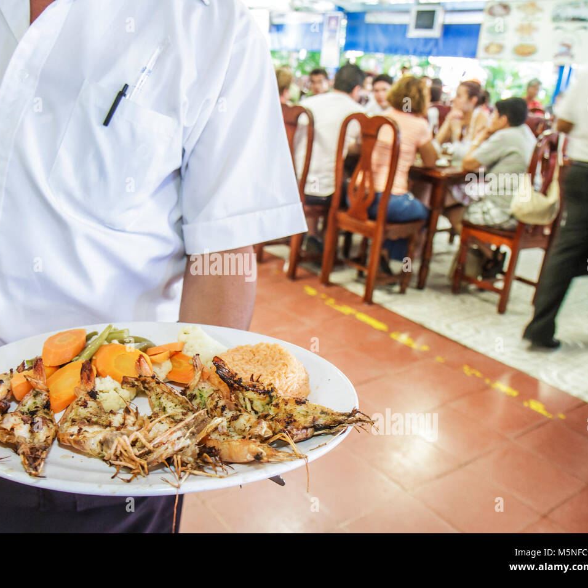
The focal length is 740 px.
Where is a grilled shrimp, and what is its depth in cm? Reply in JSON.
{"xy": [287, 409], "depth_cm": 64.7}
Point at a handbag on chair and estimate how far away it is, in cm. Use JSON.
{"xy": [537, 200], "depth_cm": 233.5}
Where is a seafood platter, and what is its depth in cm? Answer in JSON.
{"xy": [137, 412], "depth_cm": 68.4}
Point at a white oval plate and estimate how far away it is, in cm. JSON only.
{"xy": [95, 470], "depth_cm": 58.8}
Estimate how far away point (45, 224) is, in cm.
75.6
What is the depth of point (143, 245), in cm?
79.7
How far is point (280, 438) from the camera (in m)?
0.629
